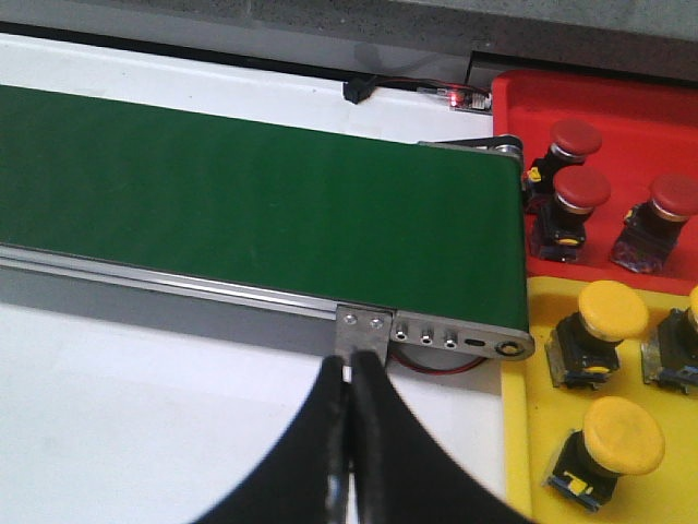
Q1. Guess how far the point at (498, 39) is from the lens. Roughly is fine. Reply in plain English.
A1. In this image, the depth of the point at (498, 39) is roughly 20 inches.

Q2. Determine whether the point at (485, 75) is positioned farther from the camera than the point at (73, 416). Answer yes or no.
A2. Yes

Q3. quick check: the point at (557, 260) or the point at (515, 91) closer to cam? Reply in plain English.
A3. Of the two, the point at (557, 260) and the point at (515, 91), the one nearest the camera is the point at (557, 260).

